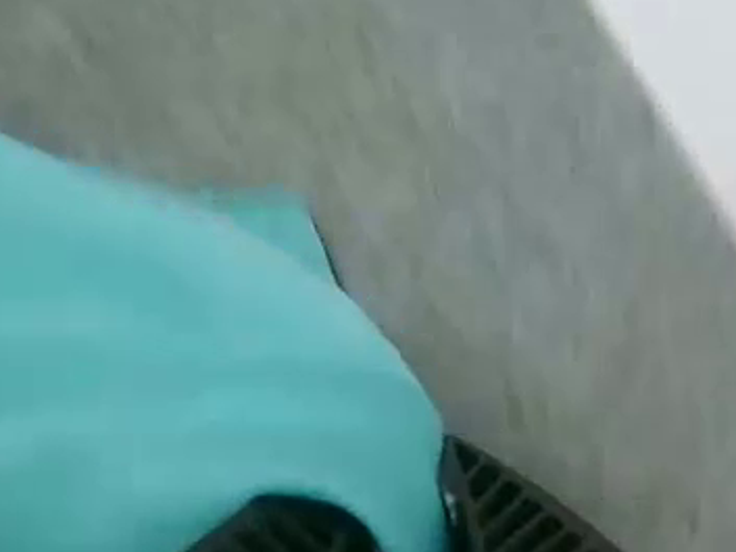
[request] Tell me the distance from the viewpoint to the surface at column 443, row 134. [millimeters] Tell me briefly.
[reply] Approximately 353 mm.
[request] How far away does the surface at column 513, row 211 sit from the point where this was shot (millimeters)? Tell me briefly.
[reply] Depth: 358 mm.
[request] The surface at column 443, row 134 to the surface at column 263, row 90, how far (millimeters)? Tell me briefly.
[reply] I get 68 mm.
